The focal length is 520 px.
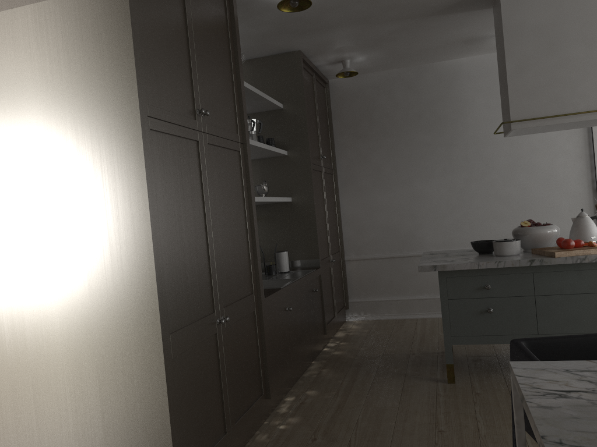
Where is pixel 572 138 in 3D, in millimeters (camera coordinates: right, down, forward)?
(2393, -740, 4511)

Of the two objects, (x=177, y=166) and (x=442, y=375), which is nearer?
(x=177, y=166)

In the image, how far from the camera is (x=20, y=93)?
74.8 inches

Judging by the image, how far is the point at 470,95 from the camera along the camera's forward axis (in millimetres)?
4724

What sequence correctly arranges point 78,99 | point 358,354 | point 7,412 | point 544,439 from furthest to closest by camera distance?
point 358,354
point 7,412
point 78,99
point 544,439

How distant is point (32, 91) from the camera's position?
6.19ft

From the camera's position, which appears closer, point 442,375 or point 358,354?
point 442,375

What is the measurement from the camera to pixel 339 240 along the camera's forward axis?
5.01 meters

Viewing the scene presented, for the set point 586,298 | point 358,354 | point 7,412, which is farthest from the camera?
point 358,354

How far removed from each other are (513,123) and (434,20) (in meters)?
1.04

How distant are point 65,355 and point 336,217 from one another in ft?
11.1

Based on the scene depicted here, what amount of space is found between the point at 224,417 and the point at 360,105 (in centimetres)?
350

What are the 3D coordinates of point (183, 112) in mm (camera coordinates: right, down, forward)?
(-476, -461, 2148)

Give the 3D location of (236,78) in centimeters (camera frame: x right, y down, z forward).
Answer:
(-33, -77, 273)

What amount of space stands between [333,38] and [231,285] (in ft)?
7.44

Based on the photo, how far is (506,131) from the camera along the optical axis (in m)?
3.41

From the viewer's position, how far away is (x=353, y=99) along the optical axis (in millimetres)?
5011

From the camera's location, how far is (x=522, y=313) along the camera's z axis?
294 centimetres

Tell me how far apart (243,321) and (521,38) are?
2359 mm

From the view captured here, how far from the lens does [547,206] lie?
15.1 feet

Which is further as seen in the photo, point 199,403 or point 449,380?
point 449,380

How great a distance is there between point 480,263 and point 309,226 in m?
1.52

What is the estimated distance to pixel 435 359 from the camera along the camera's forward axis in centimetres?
357
